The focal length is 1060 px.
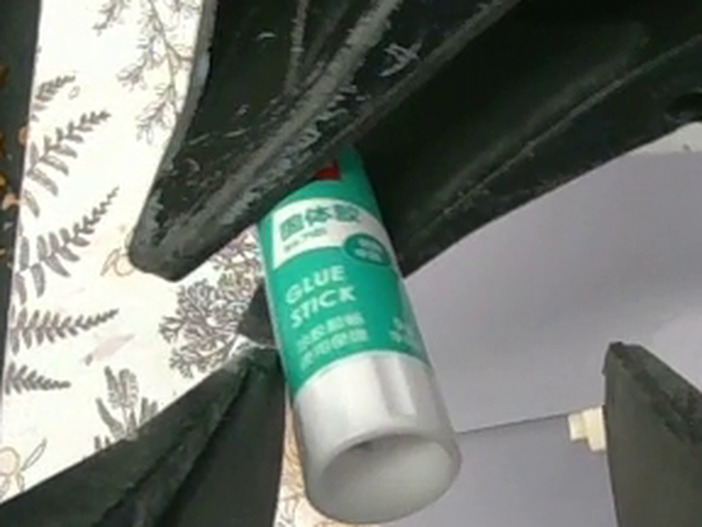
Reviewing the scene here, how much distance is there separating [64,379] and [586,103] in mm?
243

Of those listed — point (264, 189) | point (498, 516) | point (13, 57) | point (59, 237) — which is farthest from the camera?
point (13, 57)

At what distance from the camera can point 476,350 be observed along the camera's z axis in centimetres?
34.2

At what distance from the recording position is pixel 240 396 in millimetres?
125

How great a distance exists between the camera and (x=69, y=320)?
1.182 feet

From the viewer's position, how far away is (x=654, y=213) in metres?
0.348

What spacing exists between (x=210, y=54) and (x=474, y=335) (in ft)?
0.625

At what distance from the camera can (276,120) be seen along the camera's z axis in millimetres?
156

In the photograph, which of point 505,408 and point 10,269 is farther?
point 10,269

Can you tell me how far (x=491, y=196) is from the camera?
167 mm

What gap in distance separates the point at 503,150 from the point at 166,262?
5.4 centimetres

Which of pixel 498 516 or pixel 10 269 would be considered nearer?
pixel 498 516

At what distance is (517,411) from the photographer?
333 millimetres

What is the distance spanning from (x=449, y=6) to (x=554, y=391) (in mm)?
212

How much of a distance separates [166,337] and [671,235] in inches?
6.73

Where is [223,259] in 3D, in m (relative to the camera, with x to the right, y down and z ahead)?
(-0.042, -0.001, 0.361)

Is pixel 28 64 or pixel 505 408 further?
pixel 28 64

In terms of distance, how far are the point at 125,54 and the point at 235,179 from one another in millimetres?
246

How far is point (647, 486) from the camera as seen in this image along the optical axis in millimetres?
110

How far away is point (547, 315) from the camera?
34.2cm

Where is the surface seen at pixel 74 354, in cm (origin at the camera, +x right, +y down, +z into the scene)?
(-9.0, 3.0, 35.7)

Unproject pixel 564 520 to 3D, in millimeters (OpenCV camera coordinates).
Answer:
(67, 80, 323)

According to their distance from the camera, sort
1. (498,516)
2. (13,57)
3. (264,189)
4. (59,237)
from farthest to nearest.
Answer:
(13,57), (59,237), (498,516), (264,189)
